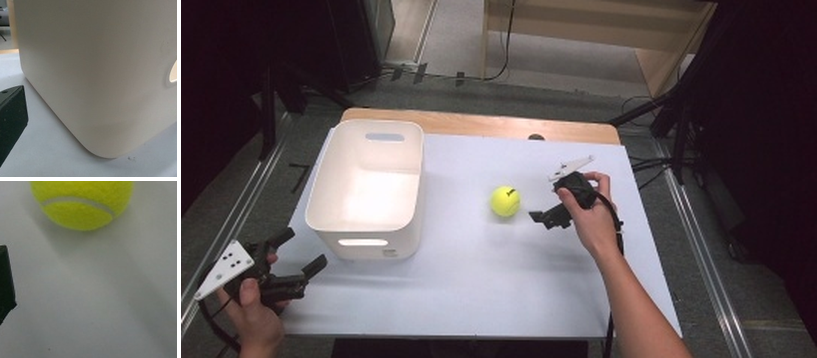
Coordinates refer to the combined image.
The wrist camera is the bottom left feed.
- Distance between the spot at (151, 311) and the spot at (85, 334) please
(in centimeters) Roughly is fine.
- about 5 cm
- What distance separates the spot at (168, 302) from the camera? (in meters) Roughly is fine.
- about 0.16 m
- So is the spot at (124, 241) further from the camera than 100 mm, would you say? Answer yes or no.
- yes
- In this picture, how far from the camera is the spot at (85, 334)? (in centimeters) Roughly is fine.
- about 16 cm
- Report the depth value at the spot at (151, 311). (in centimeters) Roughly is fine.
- about 16 cm
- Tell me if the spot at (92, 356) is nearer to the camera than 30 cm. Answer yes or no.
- yes
